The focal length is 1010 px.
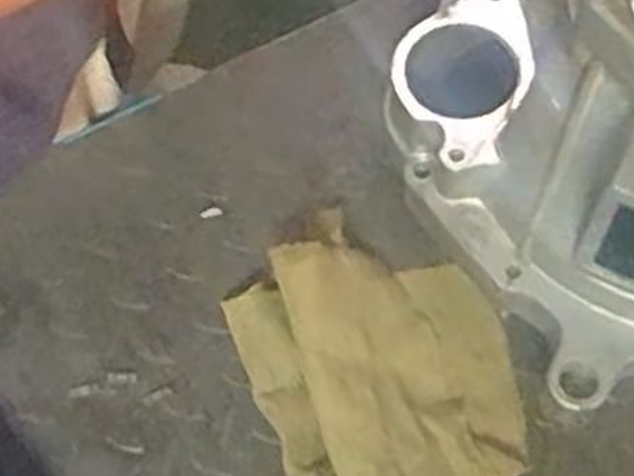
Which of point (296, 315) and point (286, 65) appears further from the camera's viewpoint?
point (286, 65)

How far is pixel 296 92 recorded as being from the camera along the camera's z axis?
2.233ft

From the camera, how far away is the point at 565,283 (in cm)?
57.0

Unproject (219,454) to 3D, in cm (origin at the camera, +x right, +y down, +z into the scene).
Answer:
(-5.8, 12.9, 60.3)

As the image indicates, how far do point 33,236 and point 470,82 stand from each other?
0.283m

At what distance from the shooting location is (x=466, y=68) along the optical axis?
592 mm

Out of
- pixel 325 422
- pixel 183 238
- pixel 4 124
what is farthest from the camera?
pixel 183 238

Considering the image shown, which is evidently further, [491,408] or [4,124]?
[491,408]

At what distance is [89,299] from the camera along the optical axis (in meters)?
0.620

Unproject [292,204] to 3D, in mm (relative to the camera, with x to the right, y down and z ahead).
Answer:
(-16, -21, 653)

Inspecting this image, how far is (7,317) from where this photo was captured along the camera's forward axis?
2.008 ft

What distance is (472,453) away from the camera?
60.2 cm

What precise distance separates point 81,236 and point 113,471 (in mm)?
146

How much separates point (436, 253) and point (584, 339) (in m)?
0.118

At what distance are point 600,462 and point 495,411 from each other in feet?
0.228

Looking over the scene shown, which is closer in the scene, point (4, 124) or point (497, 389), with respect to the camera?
point (4, 124)

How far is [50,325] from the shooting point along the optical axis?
61.3 centimetres

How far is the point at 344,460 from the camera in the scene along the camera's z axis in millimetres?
567

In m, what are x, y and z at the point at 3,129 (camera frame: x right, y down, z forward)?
(-0.163, -0.056, 0.518)

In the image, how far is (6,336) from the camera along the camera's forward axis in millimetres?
608

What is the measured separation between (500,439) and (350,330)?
0.114 meters

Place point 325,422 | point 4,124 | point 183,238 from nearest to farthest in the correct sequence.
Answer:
1. point 4,124
2. point 325,422
3. point 183,238

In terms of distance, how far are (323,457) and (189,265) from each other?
0.147 metres
